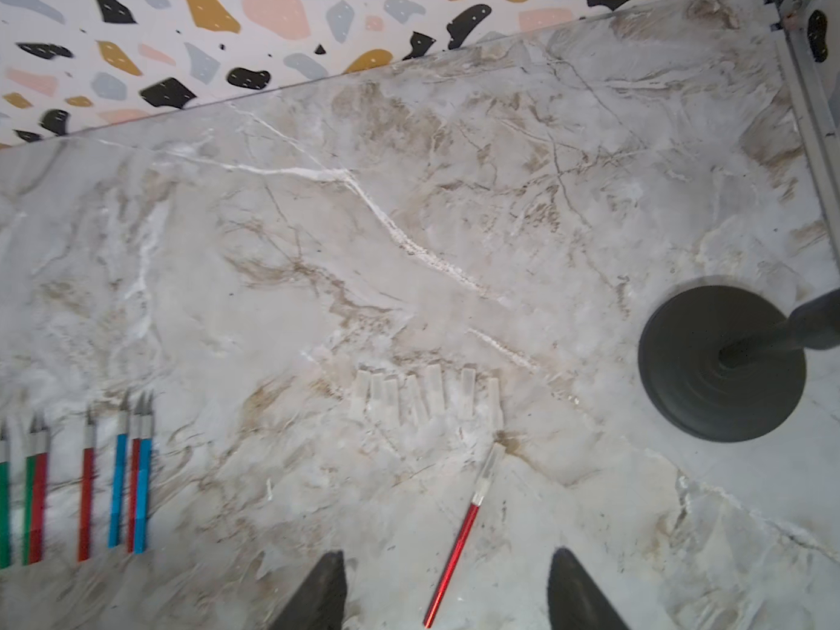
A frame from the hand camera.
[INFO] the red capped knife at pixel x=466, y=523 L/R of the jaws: Right.
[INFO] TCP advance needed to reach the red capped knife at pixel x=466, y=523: 0.167 meters.
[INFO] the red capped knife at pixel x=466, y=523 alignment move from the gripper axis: Right by 0.012 meters and down by 0.176 meters.
